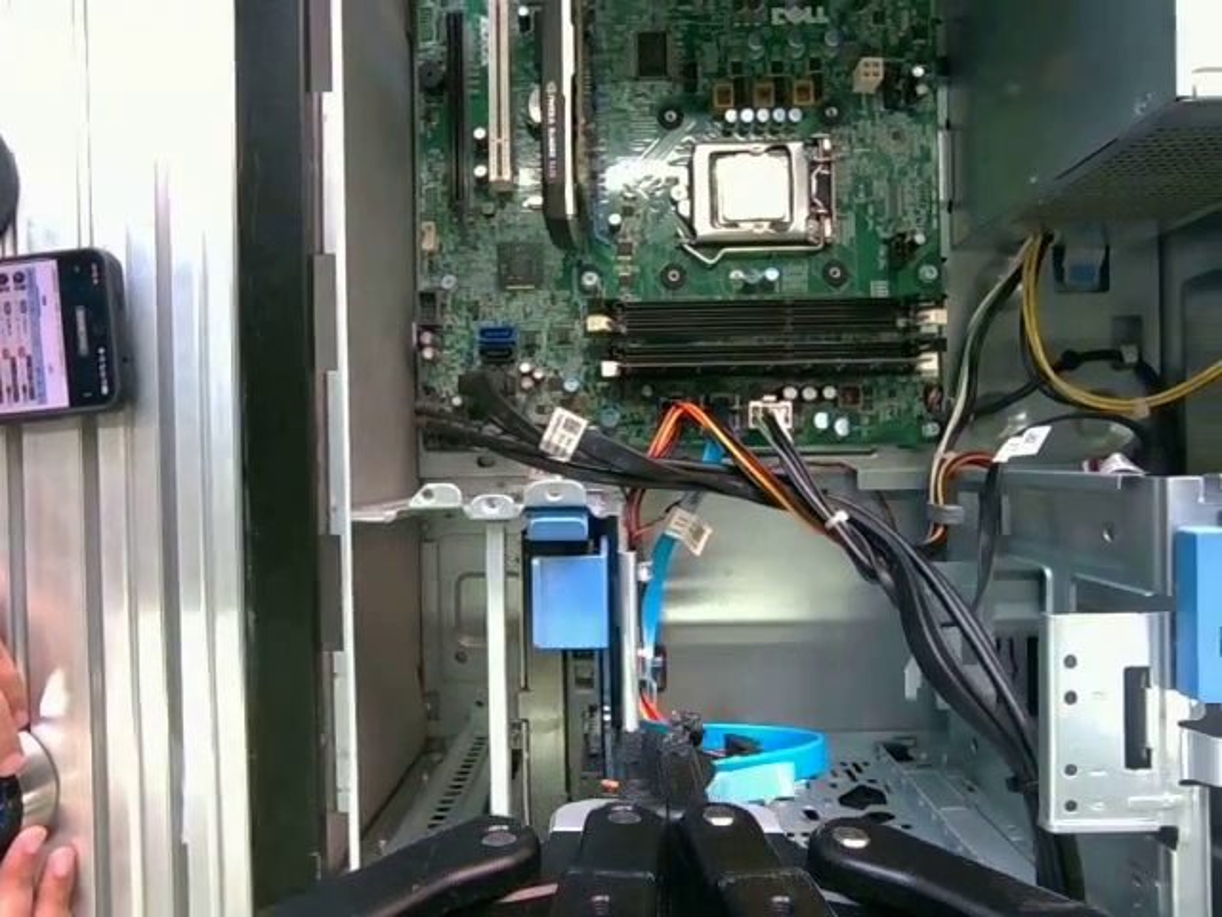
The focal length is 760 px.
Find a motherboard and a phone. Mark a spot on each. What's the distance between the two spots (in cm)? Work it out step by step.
Motherboard: pixel (676, 195), depth ≈ 35.1 cm
Phone: pixel (62, 297), depth ≈ 36.3 cm
Offset across the image ≈ 30.1 cm
Depth offset = 36.3 − 35.1 = 1.2 cm
Total distance = √(offset across the image² + depth offset²) = √(30.1² + 1.2²) = 30.1 cm
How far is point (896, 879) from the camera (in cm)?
10.0
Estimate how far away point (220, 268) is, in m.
0.374
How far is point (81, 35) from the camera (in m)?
0.375
